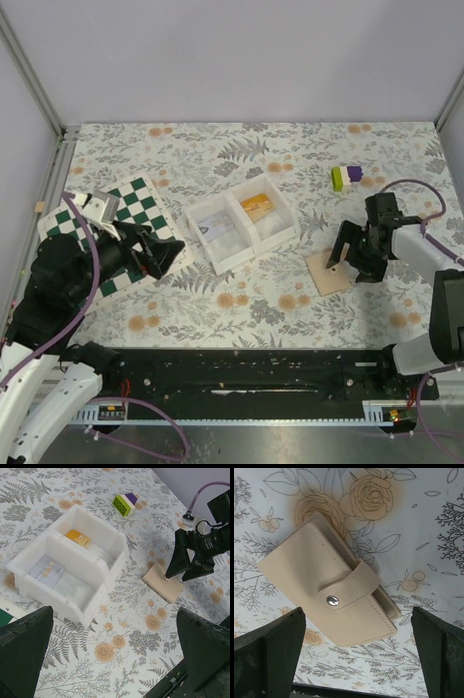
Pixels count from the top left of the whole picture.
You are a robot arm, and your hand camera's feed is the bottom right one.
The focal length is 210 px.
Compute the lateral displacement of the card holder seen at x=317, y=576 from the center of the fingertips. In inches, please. 1 in to the left
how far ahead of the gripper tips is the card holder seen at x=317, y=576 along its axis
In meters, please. about 0.02 m
